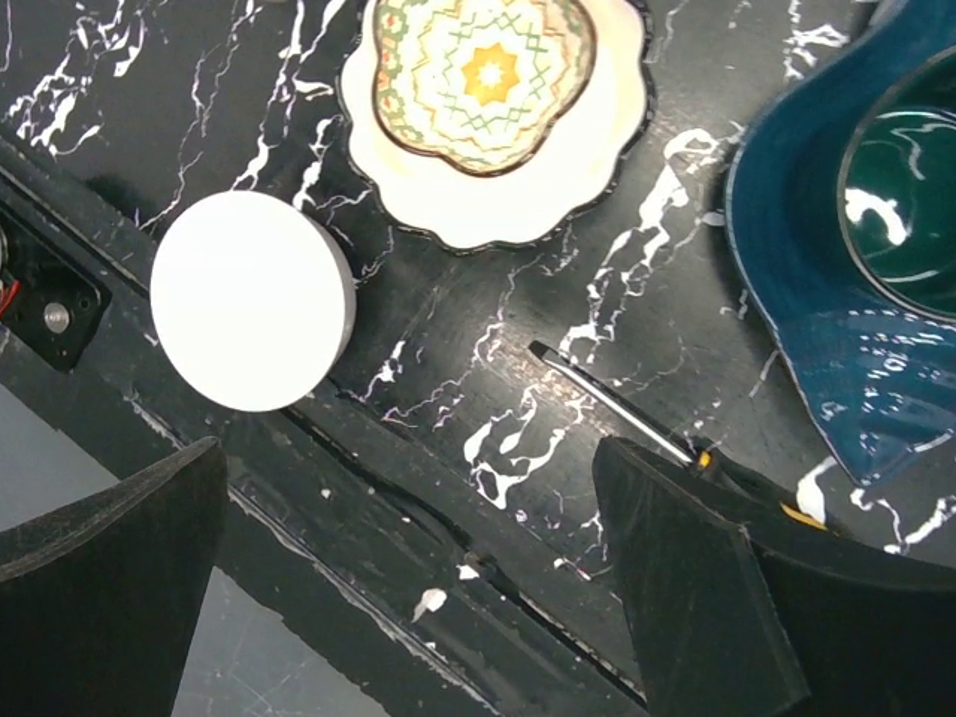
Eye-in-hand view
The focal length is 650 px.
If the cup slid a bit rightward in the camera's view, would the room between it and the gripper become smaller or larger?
larger

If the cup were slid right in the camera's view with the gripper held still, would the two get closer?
no

